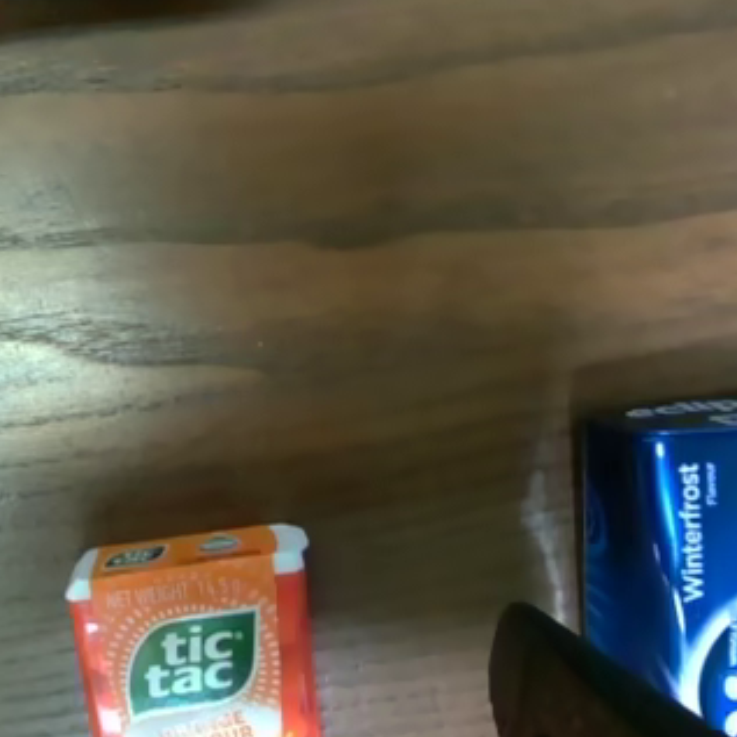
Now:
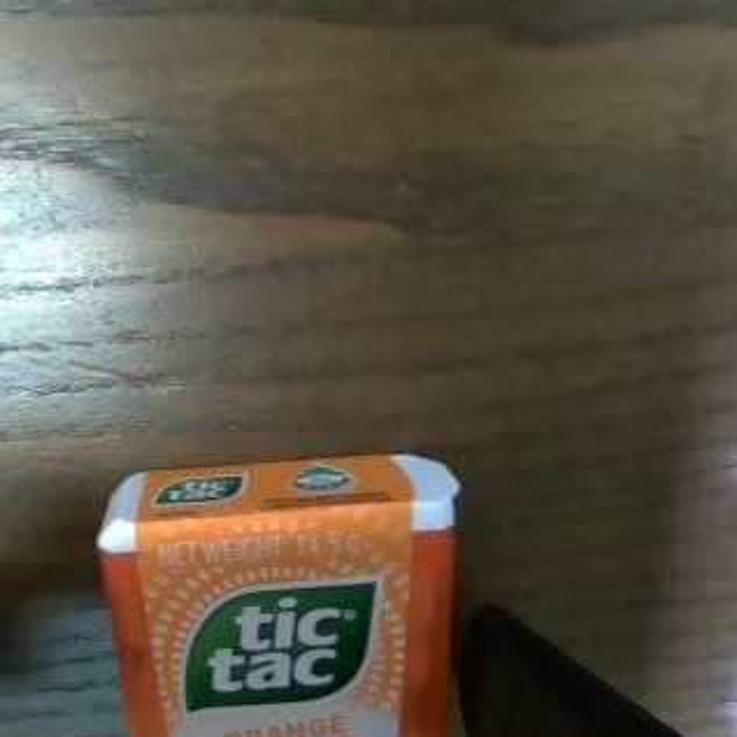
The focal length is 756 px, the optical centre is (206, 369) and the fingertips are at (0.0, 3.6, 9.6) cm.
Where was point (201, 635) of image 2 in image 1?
[138, 657]
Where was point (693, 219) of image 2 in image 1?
[452, 353]
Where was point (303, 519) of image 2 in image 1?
[201, 570]
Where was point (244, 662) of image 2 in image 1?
[169, 674]
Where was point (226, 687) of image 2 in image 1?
[158, 694]
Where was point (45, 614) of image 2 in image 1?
[35, 658]
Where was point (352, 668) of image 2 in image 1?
[244, 674]
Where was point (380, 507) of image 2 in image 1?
[252, 559]
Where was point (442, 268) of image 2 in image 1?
[291, 395]
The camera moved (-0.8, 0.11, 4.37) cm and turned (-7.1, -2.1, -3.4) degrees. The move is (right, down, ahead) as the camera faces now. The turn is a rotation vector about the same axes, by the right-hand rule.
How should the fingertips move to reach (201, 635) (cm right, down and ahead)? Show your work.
Match in image 1: (138, 657)
Lens distortion: small
With the camera's turn undone = (138, 657) rotated by (7.1, 2.1, 3.4) degrees = (154, 550)
Shift in y = 550 - 635 = -85 px
Pixels from centre = 550 - 369 = 181 px
Depth = (focal length * move down - pixels from centre * move ahead) / shift = (756 * 0.11 - 181 * 4.37) / (-85) = (83.16 - 790.97) / (-85) = -707.81 / (-85) = 8.3 cm
Right of the camera = (x - centre x) * depth / focal length = (201 - 206) * 8.3 / 756 = -0.1 cm
Down from the camera = (y - centre y) * depth / focal length = (635 - 369) * 8.3 / 756 = 2.9 cm
Offset = (right, down, depth) - fingertips = (-0.1, 2.9, 8.3) - (0.0, 3.6, 9.6) = (-0.1, -0.7, -1.3) cm
Between the fingers? maybe
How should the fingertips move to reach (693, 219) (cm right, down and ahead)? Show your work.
Match in image 1: (452, 353)
Lens distortion: small
With the camera's turn undone = (452, 353) rotated by (7.1, 2.1, 3.4) degrees = (489, 274)
Shift in x = 489 - 693 = -204 px
Pixels from centre = 489 - 206 = 283 px
Depth = (focal length * move right - pixels from centre * move ahead) / shift = (756 * (-0.8) - 283 * 4.37) / (-204) = (-604.8 - 1236.71) / (-204) = -1841.51 / (-204) = 9.0 cm
Right of the camera = (x - centre x) * depth / focal length = (693 - 206) * 9.0 / 756 = 5.8 cm
Down from the camera = (y - centre y) * depth / focal length = (219 - 369) * 9.0 / 756 = -1.8 cm
Offset = (right, down, depth) - fingertips = (5.8, -1.8, 9.0) - (0.0, 3.6, 9.6) = (5.8, -5.4, -0.6) cm
Between the fingers? no
